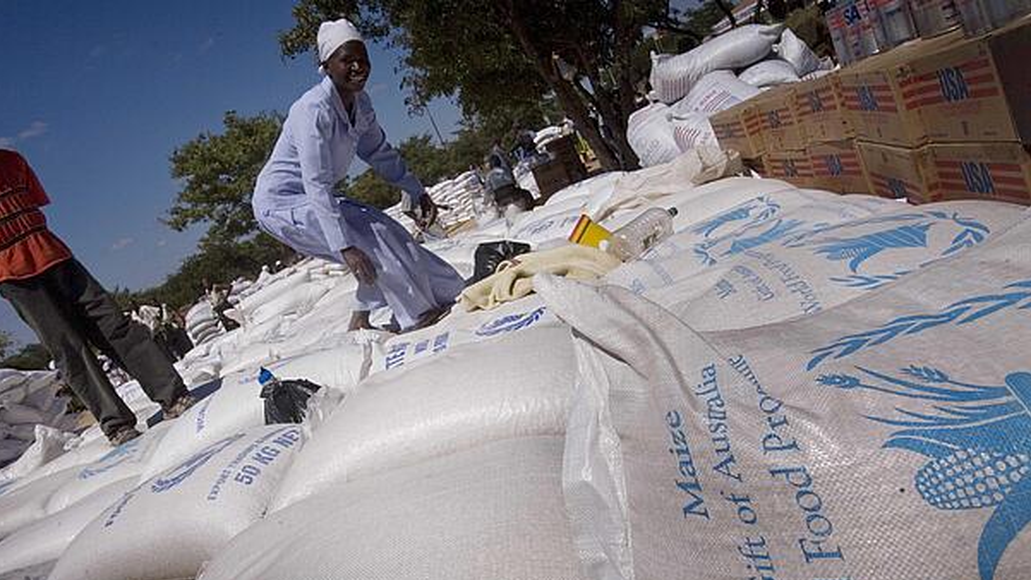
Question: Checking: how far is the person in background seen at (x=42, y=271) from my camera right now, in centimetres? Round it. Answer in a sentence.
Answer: The person in background seen at (x=42, y=271) sits 327 centimetres from the camera.

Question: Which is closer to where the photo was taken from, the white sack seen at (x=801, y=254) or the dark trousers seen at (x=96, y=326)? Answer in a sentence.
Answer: Comparing how far the white sack seen at (x=801, y=254) and the dark trousers seen at (x=96, y=326) are from the camera, the nearer is the white sack.

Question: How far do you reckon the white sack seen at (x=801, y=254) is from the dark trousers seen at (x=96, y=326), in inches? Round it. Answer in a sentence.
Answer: The distance of the white sack seen at (x=801, y=254) from the dark trousers seen at (x=96, y=326) is about 118 inches.

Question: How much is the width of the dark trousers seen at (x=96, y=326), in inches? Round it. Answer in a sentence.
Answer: The estimated width of the dark trousers seen at (x=96, y=326) is 15 inches.

